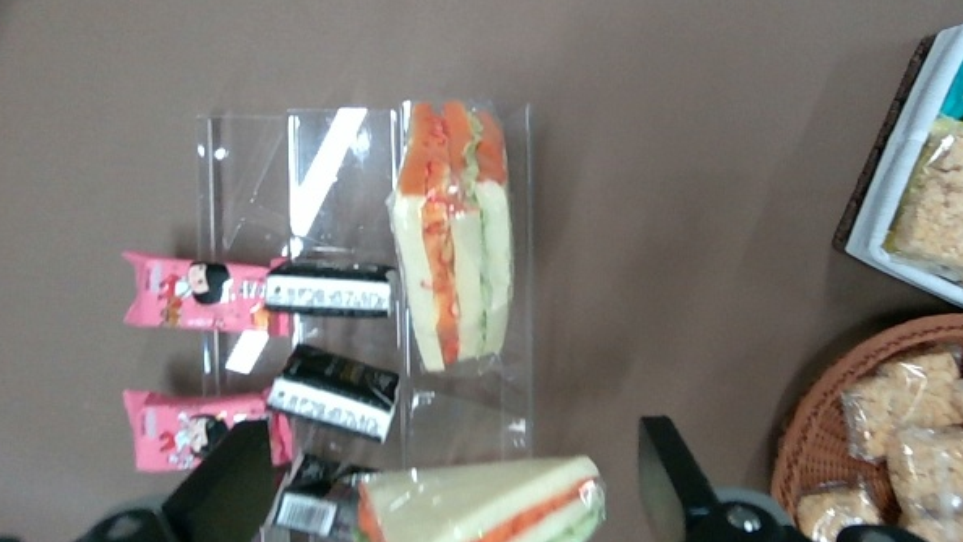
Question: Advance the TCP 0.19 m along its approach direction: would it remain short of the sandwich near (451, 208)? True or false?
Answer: false

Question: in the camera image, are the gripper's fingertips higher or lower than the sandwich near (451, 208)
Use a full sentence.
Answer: In the camera image, the gripper's fingertips appear lower than the sandwich near (451, 208).

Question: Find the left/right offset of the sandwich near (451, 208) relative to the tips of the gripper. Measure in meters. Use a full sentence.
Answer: Lining my fingers up with the sandwich near (451, 208) takes a sideways move of 0.011 m left.

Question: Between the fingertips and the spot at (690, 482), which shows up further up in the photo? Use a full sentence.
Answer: In the photo, the fingertips appear further up.

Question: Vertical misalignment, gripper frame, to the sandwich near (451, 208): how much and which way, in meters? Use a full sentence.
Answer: In the wrist view, the vertical jog that puts the tool tip in line with the sandwich near (451, 208) is 0.039 m up.

